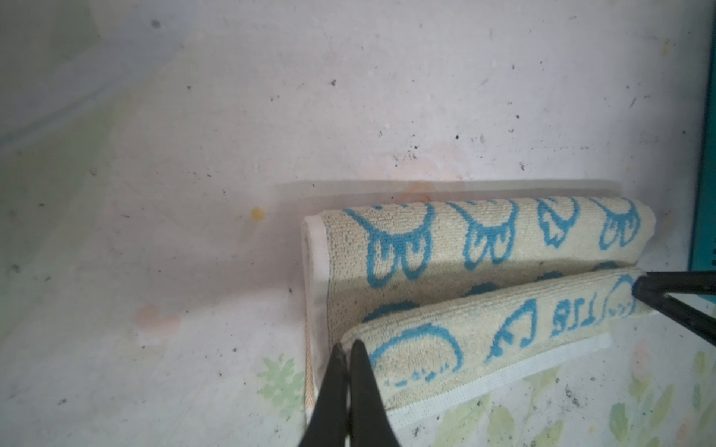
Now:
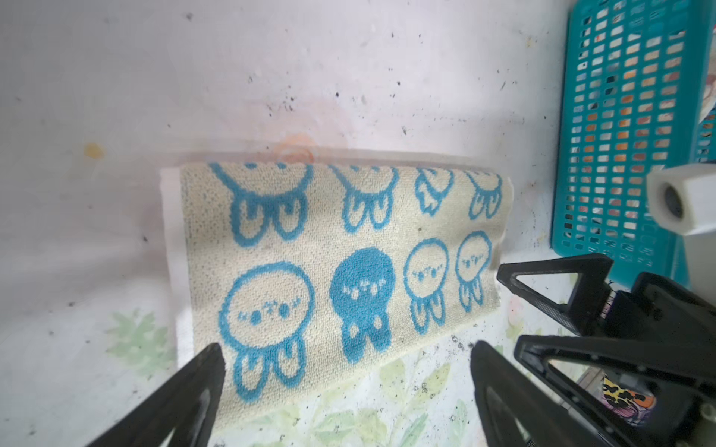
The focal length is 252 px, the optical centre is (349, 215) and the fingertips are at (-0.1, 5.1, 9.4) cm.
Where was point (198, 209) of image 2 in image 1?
[341, 251]
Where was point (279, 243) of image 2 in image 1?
[404, 282]
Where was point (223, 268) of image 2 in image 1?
[354, 308]
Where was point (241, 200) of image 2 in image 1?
[376, 240]
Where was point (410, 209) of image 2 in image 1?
[533, 242]
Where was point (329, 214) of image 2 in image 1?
[451, 251]
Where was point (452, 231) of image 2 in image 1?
[577, 263]
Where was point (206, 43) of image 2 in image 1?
[346, 105]
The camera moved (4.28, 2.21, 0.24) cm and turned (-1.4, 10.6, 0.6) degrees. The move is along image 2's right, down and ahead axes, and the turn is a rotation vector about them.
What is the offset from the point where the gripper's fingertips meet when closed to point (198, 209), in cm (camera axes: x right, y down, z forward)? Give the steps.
Match in image 1: (341, 251)
Lens distortion: small
With the camera's turn undone = (341, 251) rotated by (1.4, -10.6, -0.6) degrees = (294, 246)
Parallax in x = 294 - 198 = 96 px
Pixels from centre = 294 - 349 = -55 px
Depth = (focal length · move right - pixels from centre · move ahead) / parallax = (252 · 4.28 - (-55) · 0.24) / 96 = (1078.56 - (-13.2)) / 96 = 1091.76 / 96 = 11.4 cm
Right of the camera = (x - centre x) · depth / focal length = (198 - 349) · 11.4 / 252 = -6.8 cm
Down from the camera = (y - centre y) · depth / focal length = (209 - 215) · 11.4 / 252 = -0.3 cm
From the fingertips = (right, down, depth) - fingertips = (-6.8, -0.3, 11.4) - (-0.1, 5.1, 9.4) = (-6.7, -5.4, 2.0) cm
Between the fingers? no
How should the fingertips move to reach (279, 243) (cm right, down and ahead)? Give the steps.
Match in image 1: (404, 282)
Lens distortion: small
With the camera's turn undone = (404, 282) rotated by (1.4, -10.6, -0.6) degrees = (357, 274)
Parallax in x = 357 - 279 = 78 px
Pixels from centre = 357 - 349 = 8 px
Depth = (focal length · move right - pixels from centre · move ahead) / parallax = (252 · 4.28 - 8 · 0.24) / 78 = (1078.56 - 1.92) / 78 = 1076.64 / 78 = 13.8 cm
Right of the camera = (x - centre x) · depth / focal length = (279 - 349) · 13.8 / 252 = -3.8 cm
Down from the camera = (y - centre y) · depth / focal length = (243 - 215) · 13.8 / 252 = 1.5 cm
From the fingertips = (right, down, depth) - fingertips = (-3.8, 1.5, 13.8) - (-0.1, 5.1, 9.4) = (-3.7, -3.6, 4.4) cm
Between the fingers? no
